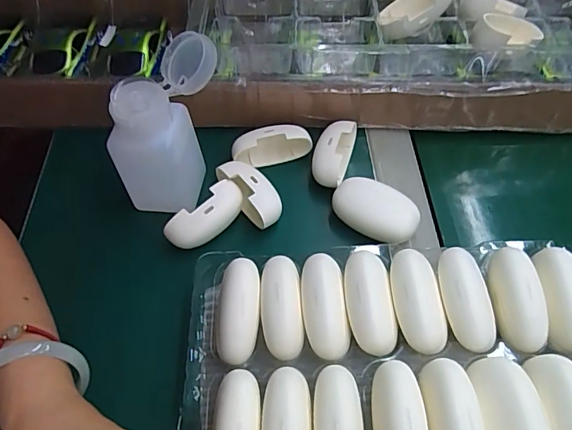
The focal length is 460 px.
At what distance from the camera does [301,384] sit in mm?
272

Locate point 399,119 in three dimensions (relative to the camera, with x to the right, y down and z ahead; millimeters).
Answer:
(104, -87, 418)

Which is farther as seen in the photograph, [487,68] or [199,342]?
[487,68]

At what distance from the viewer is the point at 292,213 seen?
390 mm

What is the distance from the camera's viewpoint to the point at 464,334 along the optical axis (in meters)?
0.287

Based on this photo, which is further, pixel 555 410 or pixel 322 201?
pixel 322 201

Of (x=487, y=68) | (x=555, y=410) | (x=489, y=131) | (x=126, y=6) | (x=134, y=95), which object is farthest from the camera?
(x=126, y=6)

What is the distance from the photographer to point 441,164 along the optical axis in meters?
0.462

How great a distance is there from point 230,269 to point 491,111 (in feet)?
0.895

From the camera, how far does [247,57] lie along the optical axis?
38.3 cm

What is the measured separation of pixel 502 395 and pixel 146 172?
280 mm

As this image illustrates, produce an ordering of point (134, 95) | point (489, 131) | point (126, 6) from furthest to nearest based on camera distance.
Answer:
point (126, 6)
point (489, 131)
point (134, 95)

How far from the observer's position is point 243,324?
0.951 ft

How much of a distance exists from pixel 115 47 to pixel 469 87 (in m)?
0.332

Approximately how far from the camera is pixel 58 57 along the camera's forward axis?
0.443 metres

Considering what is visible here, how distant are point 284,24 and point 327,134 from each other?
10.5 cm

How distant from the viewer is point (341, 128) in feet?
1.301

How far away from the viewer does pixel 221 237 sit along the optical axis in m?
0.386

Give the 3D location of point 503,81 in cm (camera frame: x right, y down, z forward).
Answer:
(18.1, -11.1, 37.9)

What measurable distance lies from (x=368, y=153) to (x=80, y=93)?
273mm

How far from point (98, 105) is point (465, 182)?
1.230ft

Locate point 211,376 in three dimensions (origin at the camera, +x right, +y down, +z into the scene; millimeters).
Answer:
(-46, 100, 283)

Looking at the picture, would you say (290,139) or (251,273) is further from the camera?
(290,139)
